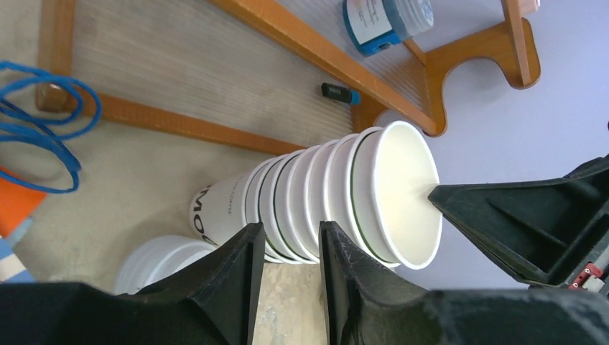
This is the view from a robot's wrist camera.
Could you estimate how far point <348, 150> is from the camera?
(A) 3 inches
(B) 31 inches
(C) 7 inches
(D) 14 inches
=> (C)
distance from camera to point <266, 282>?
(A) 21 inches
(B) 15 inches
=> (B)
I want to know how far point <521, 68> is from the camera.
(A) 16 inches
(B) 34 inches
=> (A)
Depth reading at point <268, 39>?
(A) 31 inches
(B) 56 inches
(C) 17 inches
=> (C)
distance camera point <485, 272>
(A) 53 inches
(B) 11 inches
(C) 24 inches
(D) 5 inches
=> (C)
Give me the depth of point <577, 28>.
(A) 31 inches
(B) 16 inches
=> (B)
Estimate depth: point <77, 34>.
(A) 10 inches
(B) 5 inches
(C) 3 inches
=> (A)
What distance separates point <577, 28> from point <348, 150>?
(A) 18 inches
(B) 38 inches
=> (A)
